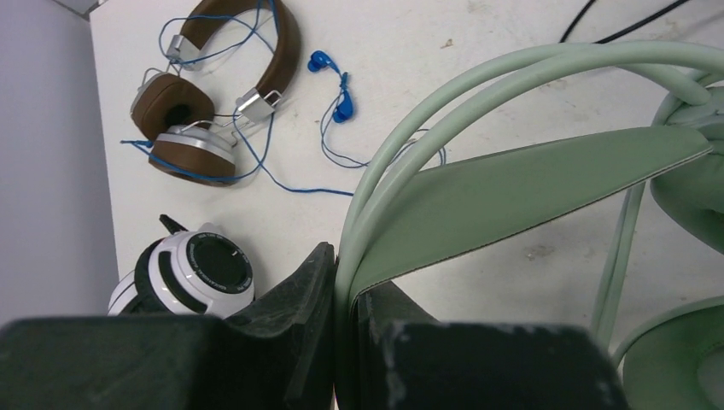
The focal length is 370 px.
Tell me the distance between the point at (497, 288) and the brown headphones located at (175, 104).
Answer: about 13.8 inches
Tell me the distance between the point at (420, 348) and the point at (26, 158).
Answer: about 22.5 inches
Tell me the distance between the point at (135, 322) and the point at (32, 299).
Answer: about 19.9 inches
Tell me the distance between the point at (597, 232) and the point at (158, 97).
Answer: about 15.9 inches
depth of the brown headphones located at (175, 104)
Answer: about 14.7 inches
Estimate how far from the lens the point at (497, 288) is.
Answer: about 11.5 inches
